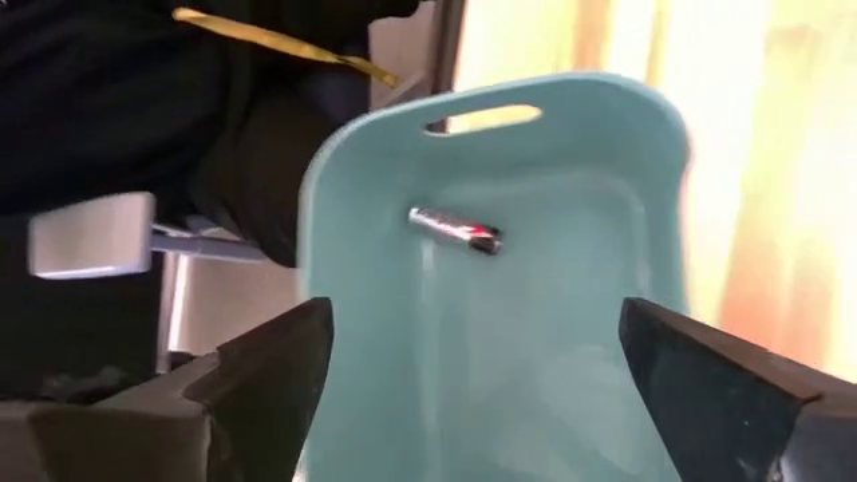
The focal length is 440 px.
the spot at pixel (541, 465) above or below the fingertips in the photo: Below
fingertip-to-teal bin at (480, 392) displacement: Right 0.014 meters, down 0.102 meters, forward 0.096 meters
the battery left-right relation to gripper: Right
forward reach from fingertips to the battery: 0.127 meters
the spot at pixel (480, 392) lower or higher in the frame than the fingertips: Lower
